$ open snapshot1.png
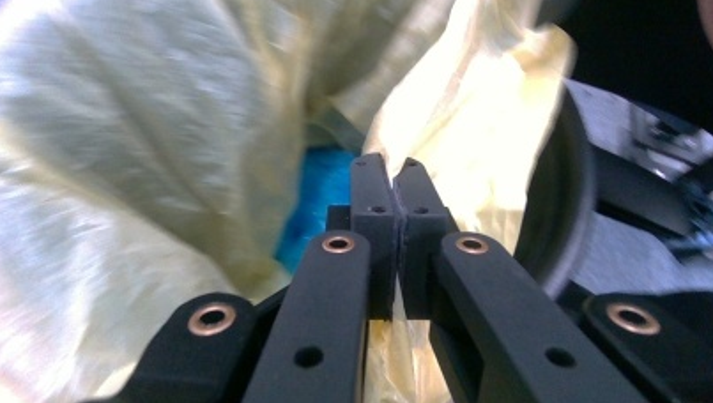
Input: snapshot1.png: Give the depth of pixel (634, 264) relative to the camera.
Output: 131 centimeters
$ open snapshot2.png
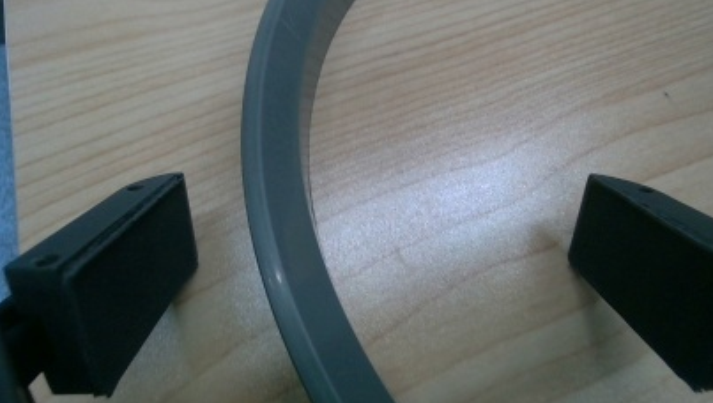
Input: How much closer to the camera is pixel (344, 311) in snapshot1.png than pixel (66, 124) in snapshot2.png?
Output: 5 centimeters
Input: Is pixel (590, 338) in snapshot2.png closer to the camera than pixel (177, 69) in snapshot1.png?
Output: yes
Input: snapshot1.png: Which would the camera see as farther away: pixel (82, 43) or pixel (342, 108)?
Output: pixel (342, 108)
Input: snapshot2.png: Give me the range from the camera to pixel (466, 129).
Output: 11 centimeters
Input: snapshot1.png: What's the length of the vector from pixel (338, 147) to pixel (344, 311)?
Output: 28 centimeters
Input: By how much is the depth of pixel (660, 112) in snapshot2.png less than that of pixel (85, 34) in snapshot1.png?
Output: 6 centimeters
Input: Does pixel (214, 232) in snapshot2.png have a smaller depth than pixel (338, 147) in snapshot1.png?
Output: yes
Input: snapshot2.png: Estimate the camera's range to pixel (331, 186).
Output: 10 centimeters
